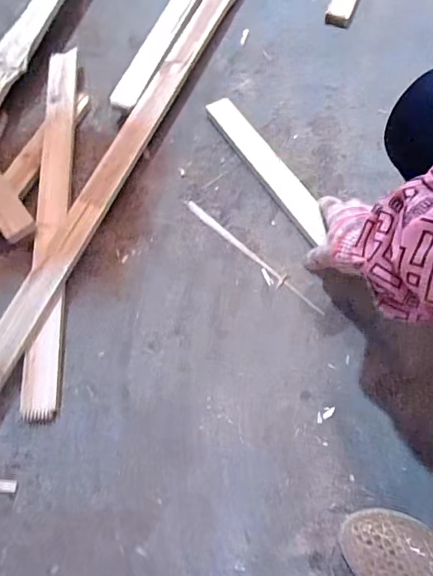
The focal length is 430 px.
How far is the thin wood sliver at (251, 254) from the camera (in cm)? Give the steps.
Edge pixels: (185, 201), (323, 315)
True span ≈ 23.6 cm
Span in pixels = √((323 - 185)² + (315 - 201)²) = 179 px
Distance from the camera = focal length · true span / span in pixels = 430 · 23.6 / 179 = 56.7 cm
